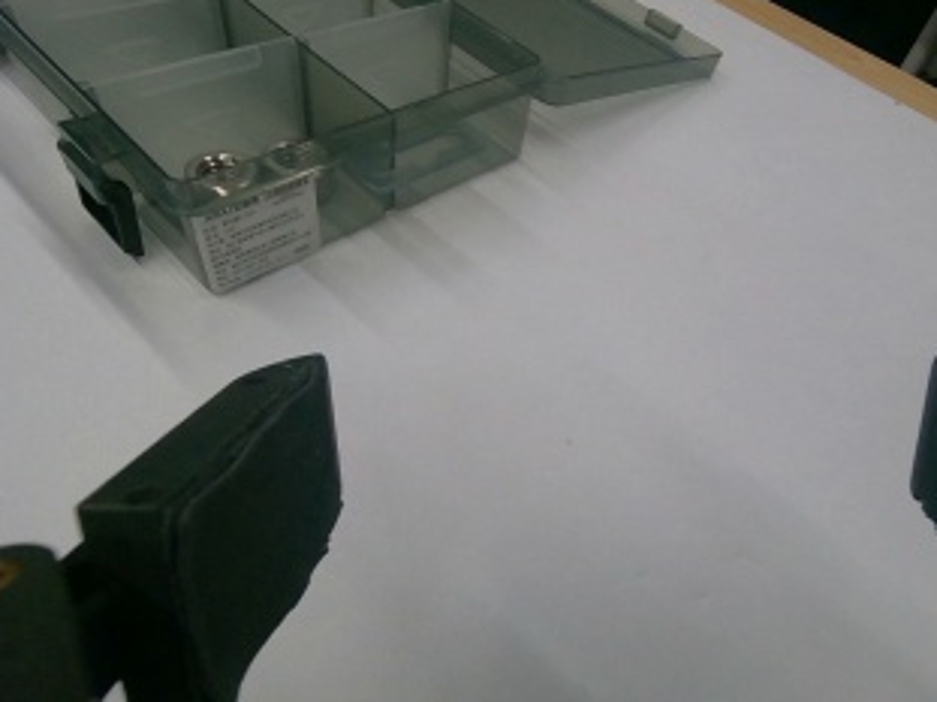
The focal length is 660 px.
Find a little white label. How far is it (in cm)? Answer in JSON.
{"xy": [263, 233], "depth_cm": 18.2}
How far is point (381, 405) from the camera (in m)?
0.174
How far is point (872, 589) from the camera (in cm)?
16.9
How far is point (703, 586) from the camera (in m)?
0.160
